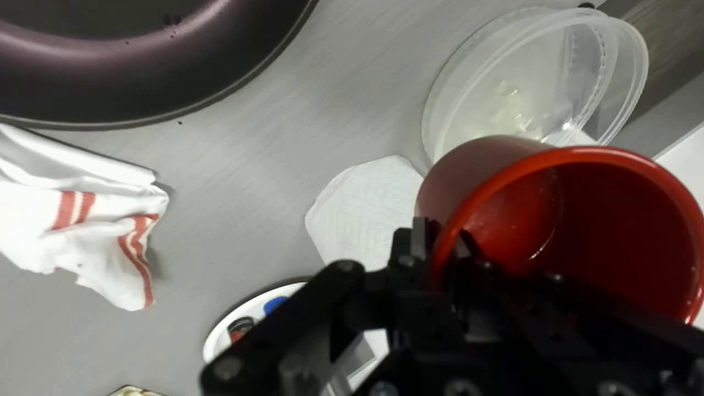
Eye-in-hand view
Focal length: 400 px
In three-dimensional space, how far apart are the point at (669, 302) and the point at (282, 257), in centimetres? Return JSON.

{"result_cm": 45.3}

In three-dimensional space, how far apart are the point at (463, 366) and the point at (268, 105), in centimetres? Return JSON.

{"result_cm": 34.8}

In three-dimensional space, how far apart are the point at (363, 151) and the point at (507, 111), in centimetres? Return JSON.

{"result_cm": 21.2}

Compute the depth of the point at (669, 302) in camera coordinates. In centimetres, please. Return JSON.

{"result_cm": 14.9}

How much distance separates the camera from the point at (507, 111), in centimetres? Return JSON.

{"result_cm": 54.2}

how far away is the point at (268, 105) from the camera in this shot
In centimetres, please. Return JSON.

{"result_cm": 38.8}

